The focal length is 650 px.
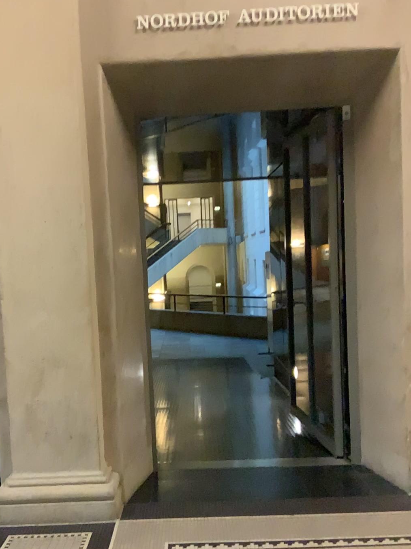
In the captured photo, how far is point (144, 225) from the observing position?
4.53 m

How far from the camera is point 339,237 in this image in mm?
4633

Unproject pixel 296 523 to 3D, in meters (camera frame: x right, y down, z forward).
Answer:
(0.50, 1.36, 3.51)

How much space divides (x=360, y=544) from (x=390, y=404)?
3.80ft

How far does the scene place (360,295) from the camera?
4.54 m

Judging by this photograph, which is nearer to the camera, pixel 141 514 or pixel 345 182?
pixel 141 514

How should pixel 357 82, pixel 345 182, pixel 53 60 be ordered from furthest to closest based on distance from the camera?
pixel 345 182 > pixel 357 82 > pixel 53 60

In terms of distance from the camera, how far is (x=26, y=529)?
3.58 meters

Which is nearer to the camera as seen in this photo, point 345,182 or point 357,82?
point 357,82

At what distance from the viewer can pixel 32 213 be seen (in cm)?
374

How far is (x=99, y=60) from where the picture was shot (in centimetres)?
389

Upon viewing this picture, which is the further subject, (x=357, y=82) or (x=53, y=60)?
(x=357, y=82)

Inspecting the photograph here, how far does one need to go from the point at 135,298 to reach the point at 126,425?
0.86 metres

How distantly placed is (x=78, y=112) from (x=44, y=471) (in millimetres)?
2132

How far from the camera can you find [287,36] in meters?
3.89

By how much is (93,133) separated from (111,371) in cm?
146

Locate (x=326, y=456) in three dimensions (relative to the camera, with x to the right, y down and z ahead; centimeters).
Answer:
(89, 134, 476)

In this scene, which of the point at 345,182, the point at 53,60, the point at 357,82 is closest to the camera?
the point at 53,60

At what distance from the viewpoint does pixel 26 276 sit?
376 cm

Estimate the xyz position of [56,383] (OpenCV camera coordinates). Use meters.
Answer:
(-0.89, 0.65, 3.79)

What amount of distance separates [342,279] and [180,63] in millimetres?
1878

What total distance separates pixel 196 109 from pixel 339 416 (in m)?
2.44

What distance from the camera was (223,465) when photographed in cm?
467
